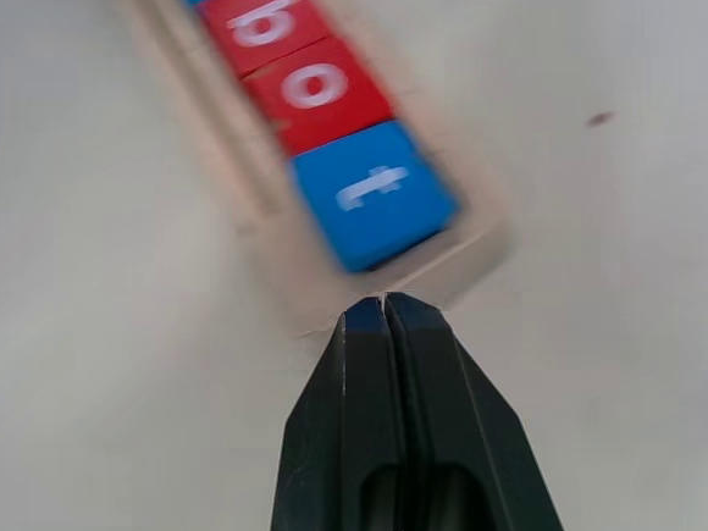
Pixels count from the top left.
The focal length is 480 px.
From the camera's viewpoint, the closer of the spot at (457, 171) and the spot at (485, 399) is the spot at (485, 399).
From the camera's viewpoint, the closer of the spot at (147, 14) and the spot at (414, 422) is the spot at (414, 422).
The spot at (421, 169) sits 11.8 cm from the camera.
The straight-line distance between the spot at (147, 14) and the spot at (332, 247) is 10.8 cm.
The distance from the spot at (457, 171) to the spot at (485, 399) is 8.4 cm.
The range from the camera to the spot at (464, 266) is 12.8 cm.
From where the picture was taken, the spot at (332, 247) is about 11.2 cm away.
